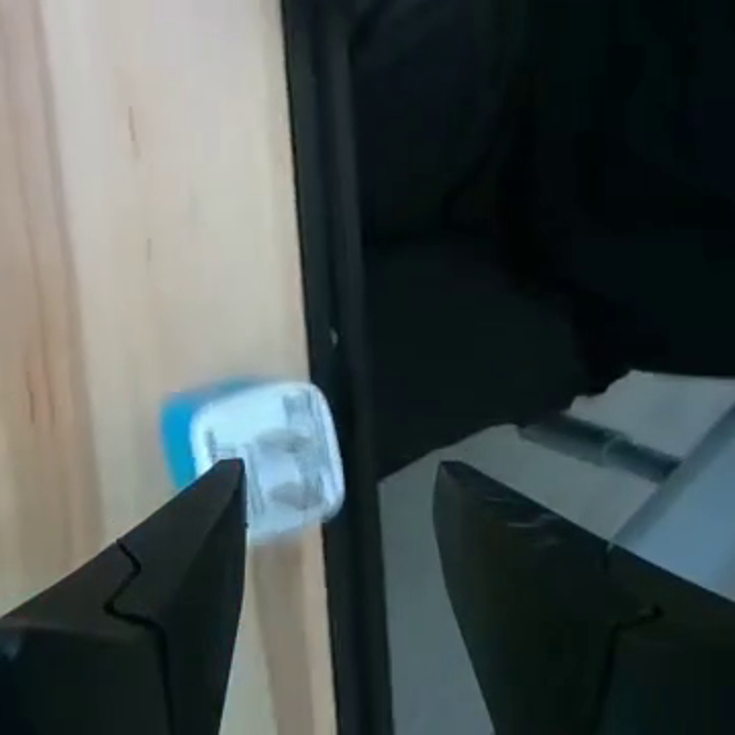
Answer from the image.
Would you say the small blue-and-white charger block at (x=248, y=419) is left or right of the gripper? left
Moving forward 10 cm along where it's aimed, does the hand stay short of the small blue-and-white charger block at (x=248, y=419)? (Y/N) N
